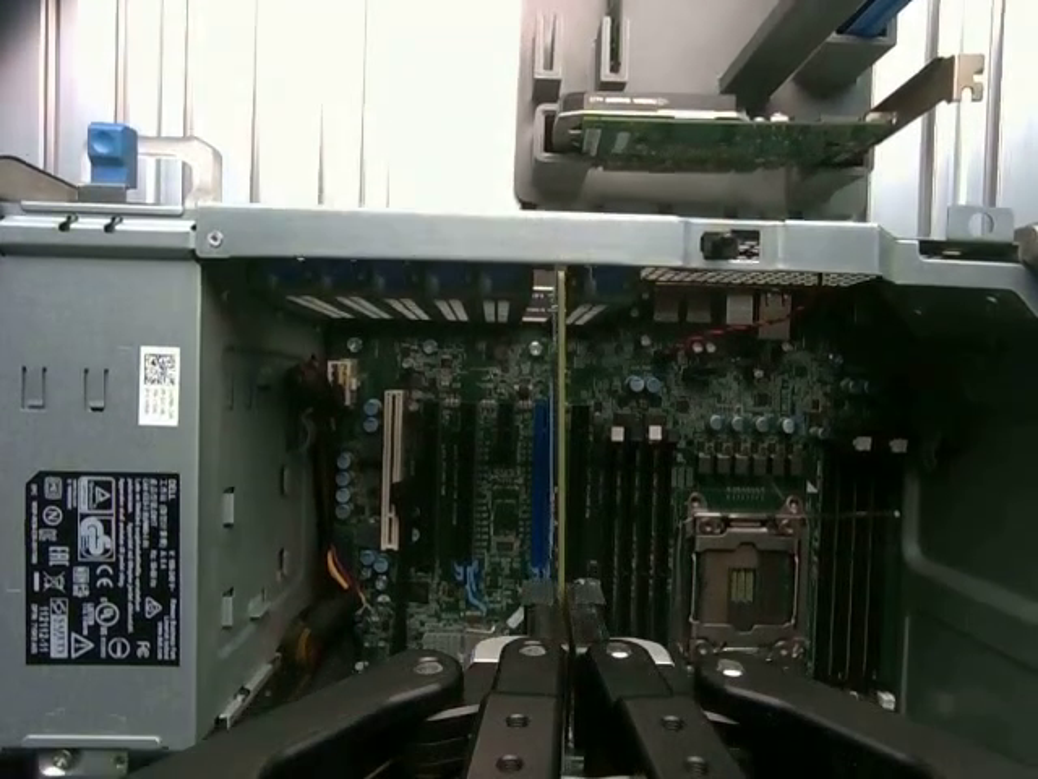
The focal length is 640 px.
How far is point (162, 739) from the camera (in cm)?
21.1
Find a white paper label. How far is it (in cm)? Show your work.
Location: (159, 361)
Endpoints: (158, 426), (160, 348)
Size in pixels = √((160 - 158)² + (426 - 348)²) = 78 px
Physical size ≈ 2.6 cm
Distance from the camera = focal length · physical size / size in pixels = 640 · 2.6 / 78 = 21.3 cm
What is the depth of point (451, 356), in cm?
35.7
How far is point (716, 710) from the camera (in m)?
0.096
